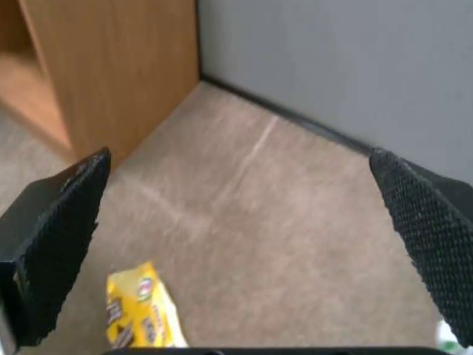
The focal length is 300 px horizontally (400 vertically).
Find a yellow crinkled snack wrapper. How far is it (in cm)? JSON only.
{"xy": [143, 318], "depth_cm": 35.0}
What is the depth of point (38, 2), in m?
0.34
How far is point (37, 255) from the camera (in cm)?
7.4
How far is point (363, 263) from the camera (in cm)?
39.5
